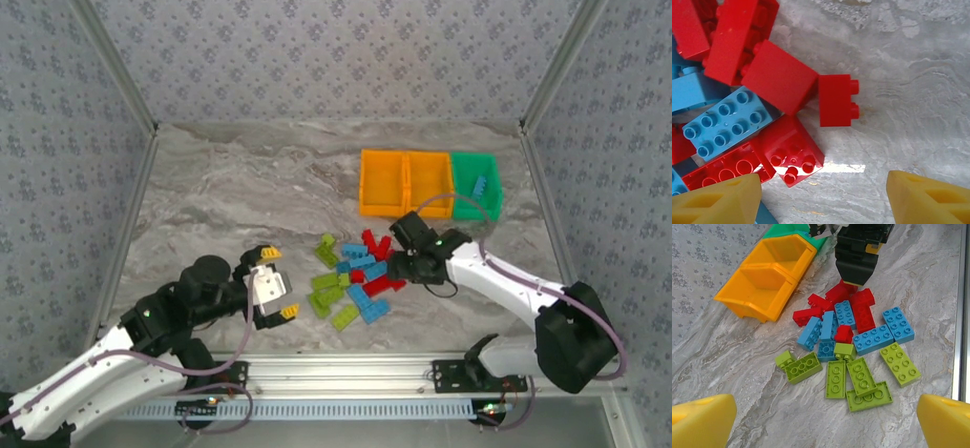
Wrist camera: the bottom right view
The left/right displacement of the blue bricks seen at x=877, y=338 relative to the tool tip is 8.7 centimetres right.
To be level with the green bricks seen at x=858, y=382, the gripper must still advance 15.8 centimetres.
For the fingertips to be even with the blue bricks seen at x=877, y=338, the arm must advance 20.9 centimetres.
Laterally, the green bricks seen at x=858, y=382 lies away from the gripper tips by 5.2 centimetres right.
